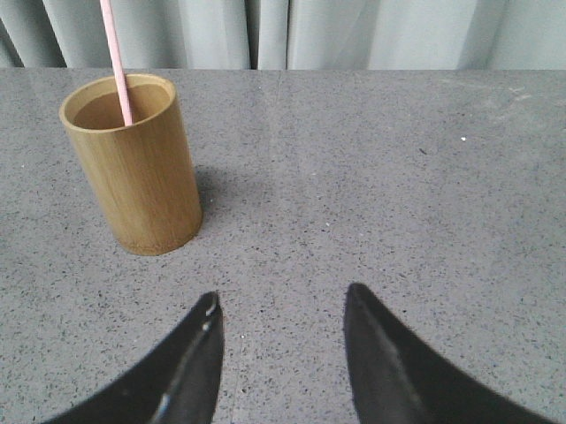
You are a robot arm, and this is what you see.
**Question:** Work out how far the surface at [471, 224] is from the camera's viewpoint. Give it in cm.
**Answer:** Around 39.3 centimeters.

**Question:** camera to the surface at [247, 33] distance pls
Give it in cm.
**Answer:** Its depth is about 60.7 centimeters.

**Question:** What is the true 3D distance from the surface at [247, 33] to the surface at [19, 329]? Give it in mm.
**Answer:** About 457 millimeters apart.

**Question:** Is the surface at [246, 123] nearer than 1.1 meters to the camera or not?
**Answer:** yep

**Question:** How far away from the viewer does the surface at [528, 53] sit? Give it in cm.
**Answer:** 61.2 centimeters, roughly.

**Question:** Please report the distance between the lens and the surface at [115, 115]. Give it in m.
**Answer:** Estimated at 0.351 meters.

